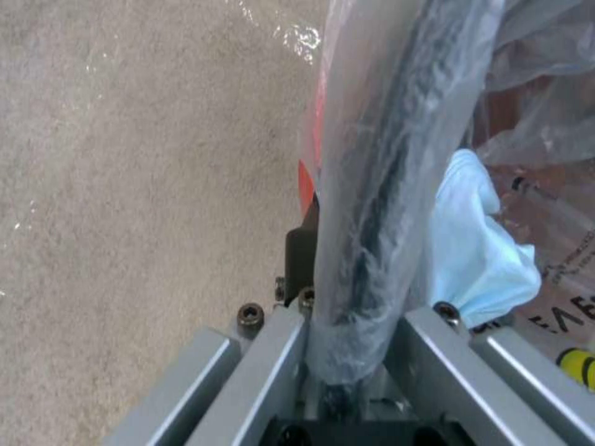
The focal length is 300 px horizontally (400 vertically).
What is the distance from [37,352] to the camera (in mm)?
377

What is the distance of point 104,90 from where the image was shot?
41.1cm

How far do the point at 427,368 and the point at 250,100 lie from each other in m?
0.413

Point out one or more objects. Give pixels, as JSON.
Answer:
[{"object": "pale-blue face mask", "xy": [477, 253]}]

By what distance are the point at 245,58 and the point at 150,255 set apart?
0.823 feet

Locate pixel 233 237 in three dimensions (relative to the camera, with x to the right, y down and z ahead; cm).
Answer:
(-8.7, 1.6, 42.8)

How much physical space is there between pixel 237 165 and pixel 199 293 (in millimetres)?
145

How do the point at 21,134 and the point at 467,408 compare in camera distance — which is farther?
the point at 21,134

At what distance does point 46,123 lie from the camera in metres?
0.400

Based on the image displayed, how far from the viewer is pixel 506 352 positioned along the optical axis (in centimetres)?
7.4

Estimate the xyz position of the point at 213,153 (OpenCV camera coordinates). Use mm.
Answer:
(-116, -73, 427)

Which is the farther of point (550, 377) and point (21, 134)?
point (21, 134)

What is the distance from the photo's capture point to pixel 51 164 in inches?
15.61

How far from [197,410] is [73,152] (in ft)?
1.455

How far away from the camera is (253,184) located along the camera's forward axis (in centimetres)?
43.7

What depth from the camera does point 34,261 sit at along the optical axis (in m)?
0.385

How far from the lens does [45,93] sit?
404 mm
